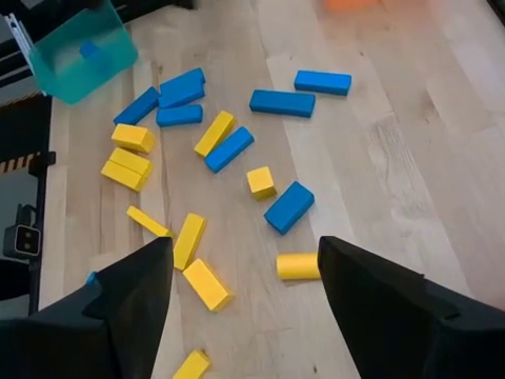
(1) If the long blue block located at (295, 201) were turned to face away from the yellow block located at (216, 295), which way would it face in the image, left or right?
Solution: Right.
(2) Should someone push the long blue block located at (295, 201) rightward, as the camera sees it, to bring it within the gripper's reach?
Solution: No.
